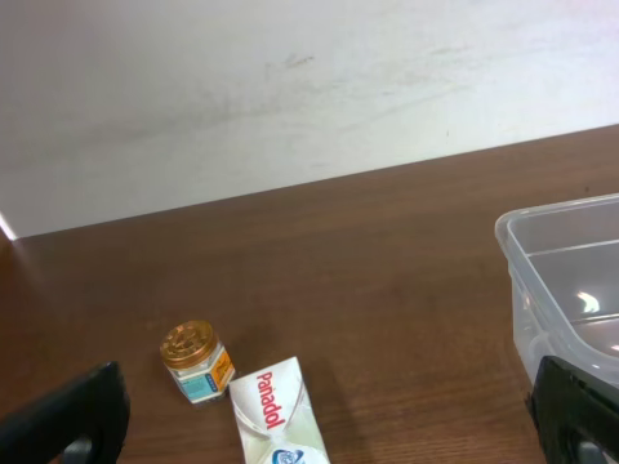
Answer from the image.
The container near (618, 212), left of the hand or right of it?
right

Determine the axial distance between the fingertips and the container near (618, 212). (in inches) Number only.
6.7

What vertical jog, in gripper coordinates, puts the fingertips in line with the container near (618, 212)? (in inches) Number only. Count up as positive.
-1.2

